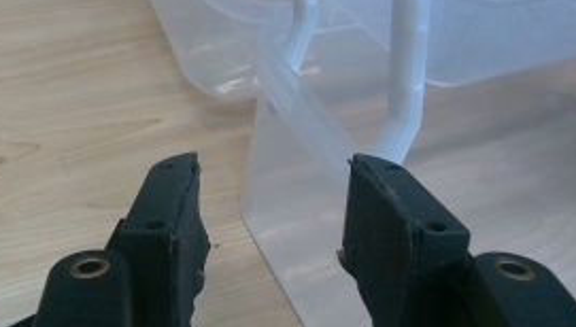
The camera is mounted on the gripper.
[request] How far from the camera would you say the spot at <487, 209> is?
A) 28.7 cm
B) 43.6 cm
[reply] A
[request] Between the spot at <69, 143> and the spot at <24, 213>, which is nearer the lens?
A) the spot at <69, 143>
B) the spot at <24, 213>
[reply] B
[request] Give me the range from the camera to the spot at <438, 168>.
A) 7.1 cm
B) 30.3 cm
C) 62.4 cm
D) 14.7 cm
[reply] B
[request] 10 cm — is the spot at <330, 281> closer than that to the camera?
A) Yes
B) No
[reply] B
